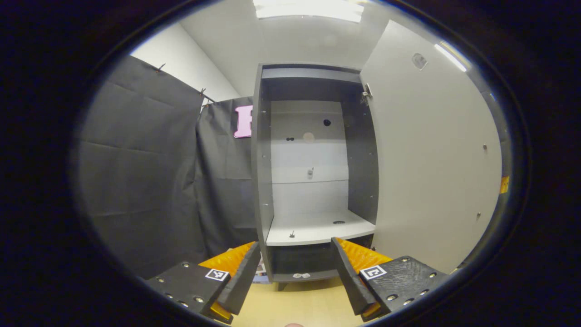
I'd like the distance from the camera to the spot at (291, 86). Tell me briefly.
Answer: Estimated at 496 mm.
How much further from the lens than the spot at (311, 225) is the spot at (238, 76)? Tell me briefly.
Answer: It's 1660 mm deeper.
Give the depth of the spot at (312, 271) relative to the camera. Tell me briefly.
Answer: I'd say 423 mm.
